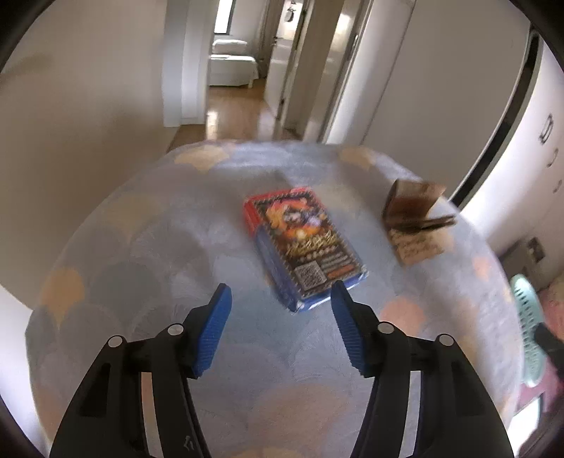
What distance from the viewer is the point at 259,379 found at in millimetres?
113

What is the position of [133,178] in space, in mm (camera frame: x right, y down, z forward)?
(-162, -59, 191)

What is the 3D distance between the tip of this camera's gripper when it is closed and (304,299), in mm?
17

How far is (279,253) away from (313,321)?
0.054m

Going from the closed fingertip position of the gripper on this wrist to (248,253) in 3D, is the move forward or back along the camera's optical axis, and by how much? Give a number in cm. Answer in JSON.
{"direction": "forward", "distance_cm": 3.5}

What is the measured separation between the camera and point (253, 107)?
7.778ft

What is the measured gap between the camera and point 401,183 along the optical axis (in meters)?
0.190

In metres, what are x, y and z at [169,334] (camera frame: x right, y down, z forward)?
(-0.042, 0.038, 0.068)

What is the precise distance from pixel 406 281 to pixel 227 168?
0.215m

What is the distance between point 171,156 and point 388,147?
2.745 ft

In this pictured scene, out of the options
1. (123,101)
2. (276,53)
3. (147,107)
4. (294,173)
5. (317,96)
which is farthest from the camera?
(276,53)

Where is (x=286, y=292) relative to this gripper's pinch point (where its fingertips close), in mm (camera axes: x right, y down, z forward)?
(4, 6, 13)

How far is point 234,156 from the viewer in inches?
9.24

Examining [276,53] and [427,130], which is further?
[276,53]

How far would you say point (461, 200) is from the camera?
46.8 cm

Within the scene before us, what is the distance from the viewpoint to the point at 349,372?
4.87 inches

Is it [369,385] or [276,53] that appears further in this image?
[276,53]

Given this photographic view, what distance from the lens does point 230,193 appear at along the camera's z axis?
201 mm

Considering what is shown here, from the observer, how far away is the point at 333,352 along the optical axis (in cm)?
13.1

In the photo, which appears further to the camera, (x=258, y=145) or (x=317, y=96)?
(x=317, y=96)

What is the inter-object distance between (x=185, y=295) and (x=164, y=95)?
2.180 metres

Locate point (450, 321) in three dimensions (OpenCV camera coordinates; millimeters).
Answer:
(175, 92, 161)

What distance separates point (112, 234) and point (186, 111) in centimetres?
212.0

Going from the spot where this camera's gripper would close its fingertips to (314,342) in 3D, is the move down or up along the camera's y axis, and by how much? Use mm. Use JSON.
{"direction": "down", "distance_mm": 40}

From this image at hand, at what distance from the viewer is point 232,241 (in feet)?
0.556

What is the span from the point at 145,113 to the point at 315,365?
36.50 inches

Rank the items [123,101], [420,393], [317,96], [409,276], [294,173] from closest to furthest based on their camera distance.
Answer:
[420,393] < [409,276] < [294,173] < [123,101] < [317,96]
